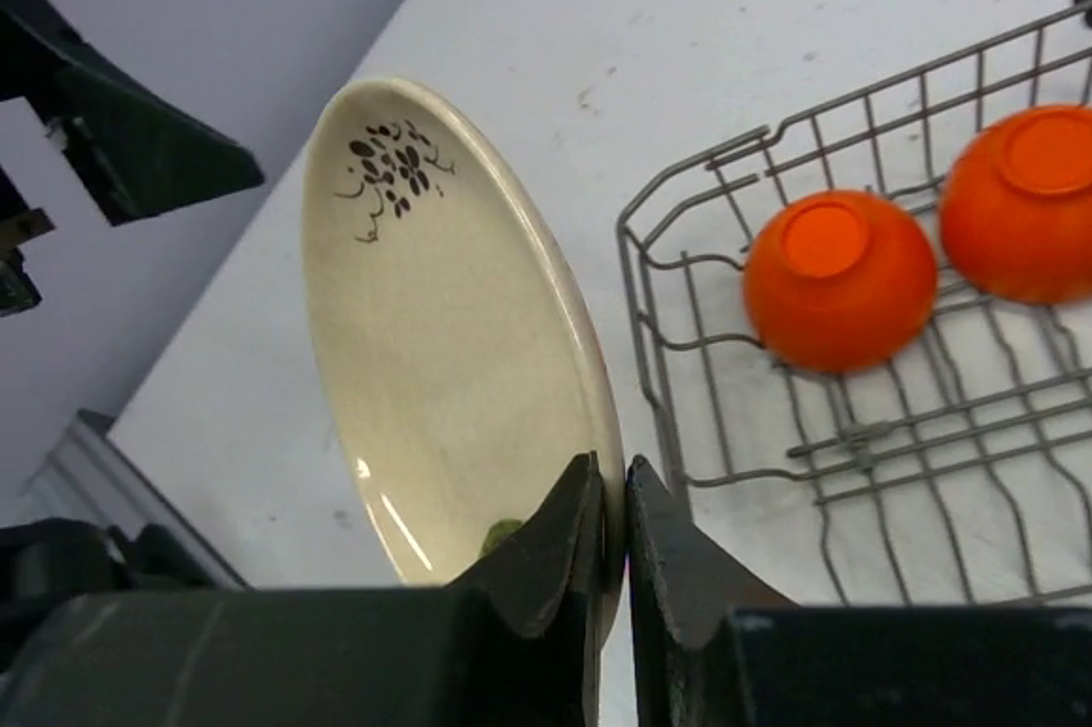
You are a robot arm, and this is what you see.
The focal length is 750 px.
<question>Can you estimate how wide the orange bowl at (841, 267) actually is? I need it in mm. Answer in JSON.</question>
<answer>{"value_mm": 104}</answer>
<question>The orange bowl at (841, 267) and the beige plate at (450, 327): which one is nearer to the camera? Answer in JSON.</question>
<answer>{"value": "beige plate"}</answer>
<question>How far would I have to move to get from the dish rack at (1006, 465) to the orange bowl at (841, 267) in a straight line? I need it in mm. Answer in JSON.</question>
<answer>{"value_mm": 131}</answer>
